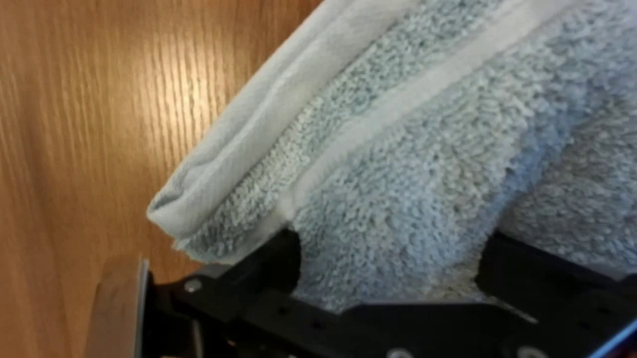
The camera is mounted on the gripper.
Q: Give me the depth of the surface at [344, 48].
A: The z-distance from the camera to the surface at [344, 48] is 0.117 m.
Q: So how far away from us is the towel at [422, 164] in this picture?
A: The distance from the camera to the towel at [422, 164] is 0.119 m.
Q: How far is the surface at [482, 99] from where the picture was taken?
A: The depth of the surface at [482, 99] is 0.110 m.
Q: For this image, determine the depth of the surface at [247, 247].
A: The distance from the camera to the surface at [247, 247] is 0.138 m.
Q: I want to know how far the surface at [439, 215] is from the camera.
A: The z-distance from the camera to the surface at [439, 215] is 0.121 m.
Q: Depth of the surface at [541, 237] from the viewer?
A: Measured from the camera, the surface at [541, 237] is 0.124 m away.
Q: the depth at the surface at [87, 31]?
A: The distance from the camera to the surface at [87, 31] is 0.134 m.
